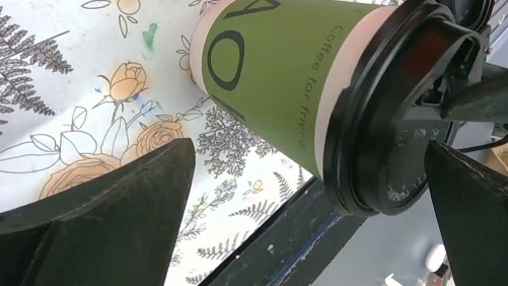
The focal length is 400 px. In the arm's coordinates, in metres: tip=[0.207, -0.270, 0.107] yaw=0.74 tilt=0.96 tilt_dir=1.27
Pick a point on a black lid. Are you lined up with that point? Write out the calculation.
Black lid: pixel (383, 127)
Going straight down, the gripper lands at: (309, 149)
Gap right in the image ≈ 0.000 m
Gap up in the image ≈ 0.021 m
Image right, in the arm's axes = (cos(yaw), sin(yaw)) = (cos(0.74), sin(0.74)) = (0.738, 0.674)
Image up, in the arm's axes = (-sin(yaw), cos(yaw)) = (-0.674, 0.738)
Move = gap right × image right + gap up × image up = 0.000 × (0.738, 0.674) + 0.021 × (-0.674, 0.738) = (-0.014, 0.015) m
Goal = tip + move = (0.207, -0.270) + (-0.014, 0.015) = (0.193, -0.255) m
Length of the move = √((-0.014)² + 0.015²) = 0.021 m
Lined up (within 0.02 m)? 0.021 ≥ 0.02, so no
